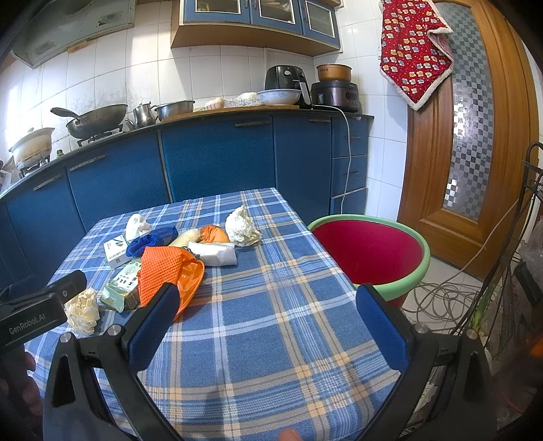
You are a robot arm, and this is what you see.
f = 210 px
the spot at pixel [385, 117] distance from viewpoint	1043 mm
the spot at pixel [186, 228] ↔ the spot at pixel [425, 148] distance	1196 mm
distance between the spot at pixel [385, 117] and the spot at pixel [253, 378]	1424 mm
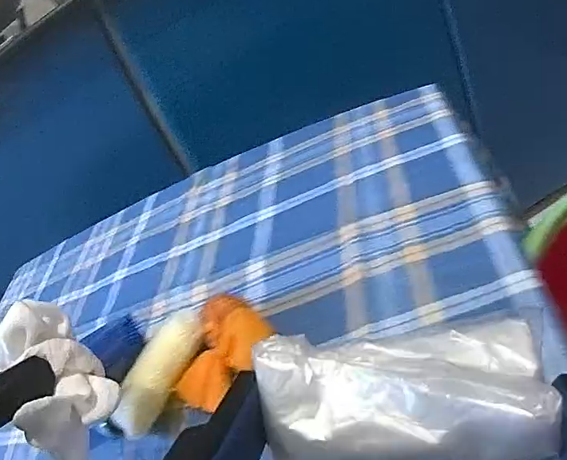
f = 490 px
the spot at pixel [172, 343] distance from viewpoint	276 mm
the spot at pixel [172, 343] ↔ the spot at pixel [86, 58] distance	486 mm
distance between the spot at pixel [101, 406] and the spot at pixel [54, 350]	37 mm
